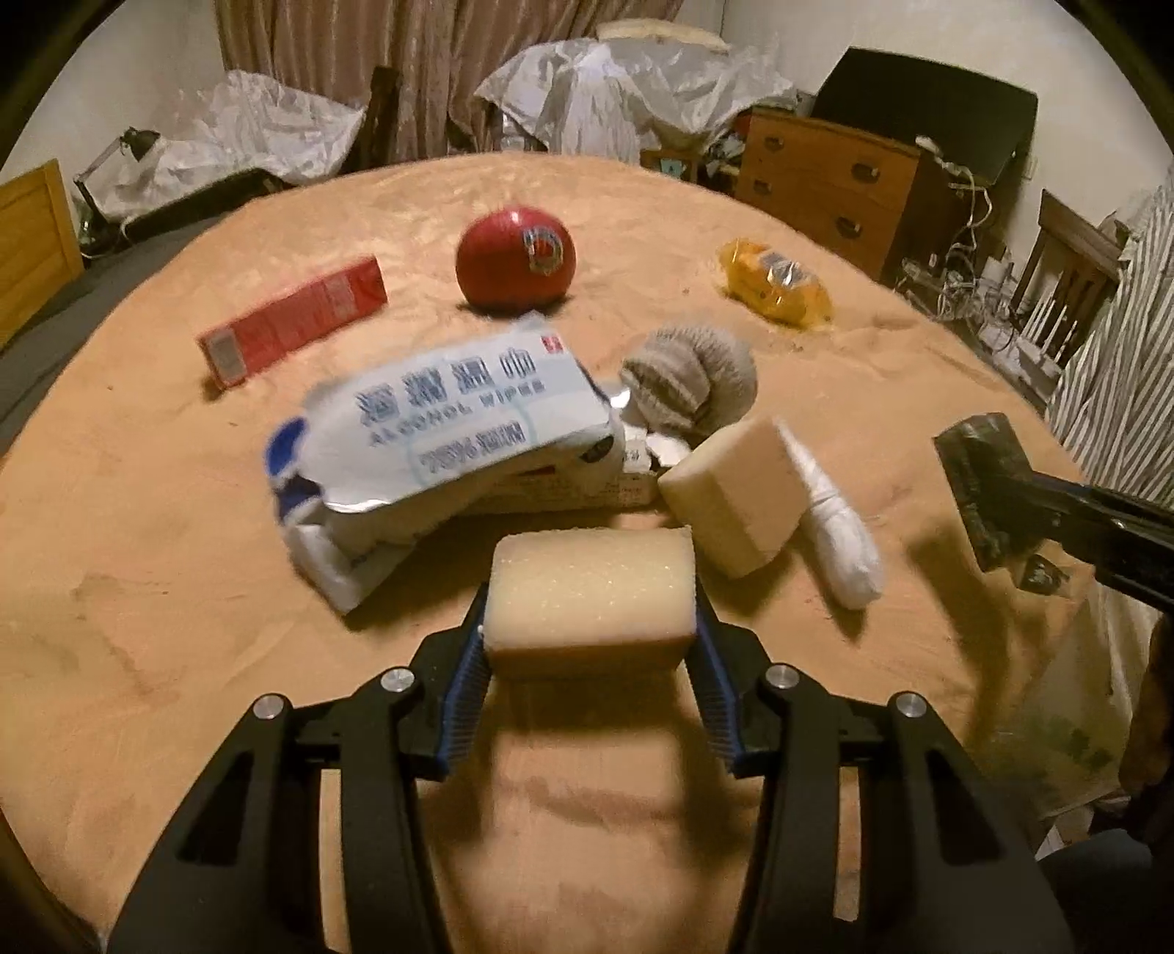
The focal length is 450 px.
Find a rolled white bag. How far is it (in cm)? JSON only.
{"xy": [837, 529], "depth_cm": 14.7}
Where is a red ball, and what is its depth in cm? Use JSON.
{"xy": [516, 255], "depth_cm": 23.1}
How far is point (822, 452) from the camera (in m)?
0.204
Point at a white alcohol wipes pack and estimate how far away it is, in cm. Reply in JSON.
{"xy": [456, 441], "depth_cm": 12.2}
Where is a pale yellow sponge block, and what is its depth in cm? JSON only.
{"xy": [591, 595], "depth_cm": 9.9}
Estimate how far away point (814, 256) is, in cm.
47.9
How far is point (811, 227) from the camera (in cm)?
112.1
